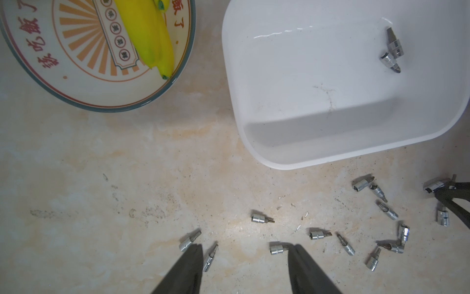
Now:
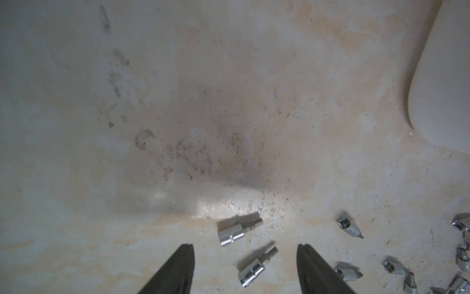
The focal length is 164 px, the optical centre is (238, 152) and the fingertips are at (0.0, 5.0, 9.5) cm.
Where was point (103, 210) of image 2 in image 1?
[127, 249]
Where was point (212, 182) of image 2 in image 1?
[168, 220]
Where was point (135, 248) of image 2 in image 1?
[145, 264]
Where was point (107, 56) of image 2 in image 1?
[110, 188]
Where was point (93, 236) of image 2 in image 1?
[126, 263]
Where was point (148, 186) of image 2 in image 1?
[141, 232]
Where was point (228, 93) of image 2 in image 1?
[157, 180]
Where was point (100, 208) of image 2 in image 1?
[125, 249]
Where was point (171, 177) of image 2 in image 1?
[148, 225]
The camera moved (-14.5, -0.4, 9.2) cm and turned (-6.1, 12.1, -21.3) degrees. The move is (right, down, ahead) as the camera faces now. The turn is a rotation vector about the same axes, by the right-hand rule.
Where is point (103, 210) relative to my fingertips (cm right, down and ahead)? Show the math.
In image 1: (127, 249)
Lens distortion: small
With the camera's turn undone = (127, 249) rotated by (6.1, -12.1, 21.3) degrees = (43, 184)
Disparity in x = 43 - 103 = -60 px
Pixels from centre = 43 - 238 = -195 px
Depth = (focal length * move right - pixels from centre * move ahead) / disparity = (164 * (-14.5) - (-195) * 9.2) / (-60) = (-2378 - (-1794)) / (-60) = -584 / (-60) = 9.7 cm
Right of the camera ~ -8.0 cm
Down from the camera ~ 3.2 cm
Offset = (right, down, depth) - fingertips = (-8.0, 3.2, 9.7) - (0.0, 5.0, 9.5) = (-8.0, -1.8, 0.2) cm
Between the fingers? no
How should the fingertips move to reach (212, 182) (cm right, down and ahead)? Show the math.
In image 1: (168, 220)
Lens distortion: small
With the camera's turn undone = (168, 220) rotated by (6.1, -12.1, 21.3) degrees = (106, 169)
Disparity in x = 106 - 212 = -106 px
Pixels from centre = 106 - 238 = -132 px
Depth = (focal length * move right - pixels from centre * move ahead) / disparity = (164 * (-14.5) - (-132) * 9.2) / (-106) = (-2378 - (-1214.4)) / (-106) = -1163.6 / (-106) = 11.0 cm
Right of the camera = (x - centre x) * depth / focal length = (212 - 238) * 11.0 / 164 = -1.7 cm
Down from the camera = (y - centre y) * depth / focal length = (182 - 152) * 11.0 / 164 = 2.0 cm
Offset = (right, down, depth) - fingertips = (-1.7, 2.0, 11.0) - (0.0, 5.0, 9.5) = (-1.7, -3.0, 1.5) cm
Between the fingers? no
